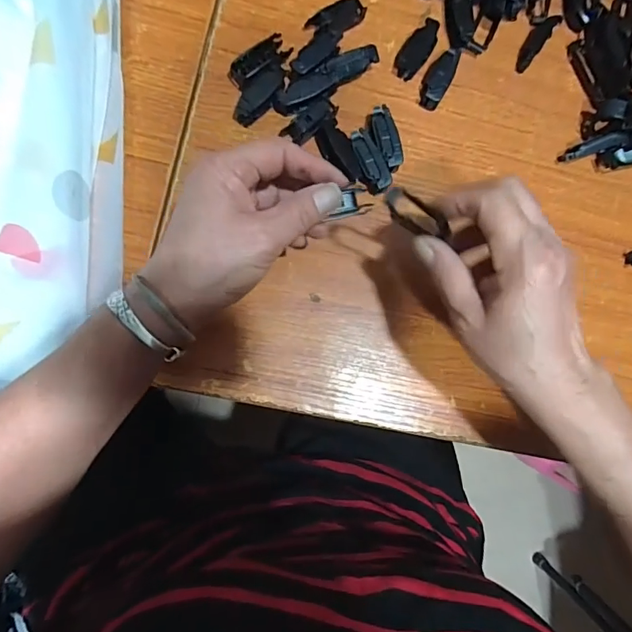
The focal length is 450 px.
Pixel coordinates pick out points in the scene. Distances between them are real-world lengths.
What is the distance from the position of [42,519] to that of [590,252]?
1.429 ft

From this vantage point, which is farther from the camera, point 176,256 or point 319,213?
point 319,213

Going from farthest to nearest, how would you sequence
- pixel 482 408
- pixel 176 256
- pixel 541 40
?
pixel 541 40
pixel 482 408
pixel 176 256

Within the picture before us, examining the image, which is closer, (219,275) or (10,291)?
(219,275)

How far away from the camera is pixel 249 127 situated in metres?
0.352

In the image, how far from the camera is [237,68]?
0.342 m

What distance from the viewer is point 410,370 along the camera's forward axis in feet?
1.124

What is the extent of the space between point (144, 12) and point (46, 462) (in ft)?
1.084

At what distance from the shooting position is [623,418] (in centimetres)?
24.7

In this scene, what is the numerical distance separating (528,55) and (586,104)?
6.6cm

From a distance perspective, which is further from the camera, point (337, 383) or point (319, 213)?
point (337, 383)

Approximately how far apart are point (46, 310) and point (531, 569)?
1.022 metres

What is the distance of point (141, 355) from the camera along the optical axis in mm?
254

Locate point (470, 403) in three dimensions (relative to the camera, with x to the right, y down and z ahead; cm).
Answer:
(12.0, 6.8, 34.1)

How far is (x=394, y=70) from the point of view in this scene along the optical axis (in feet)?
1.214

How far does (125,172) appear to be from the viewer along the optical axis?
33.5 centimetres

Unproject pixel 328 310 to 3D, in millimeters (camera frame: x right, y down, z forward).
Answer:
(10, -4, 344)

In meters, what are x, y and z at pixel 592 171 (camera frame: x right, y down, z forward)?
(0.236, -0.123, 0.376)

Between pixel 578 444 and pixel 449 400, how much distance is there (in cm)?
10.6

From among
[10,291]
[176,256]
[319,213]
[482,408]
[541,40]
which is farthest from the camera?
[541,40]

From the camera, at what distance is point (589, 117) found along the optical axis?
37.8cm

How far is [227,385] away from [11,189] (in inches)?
7.55

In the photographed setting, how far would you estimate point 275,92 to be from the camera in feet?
1.120
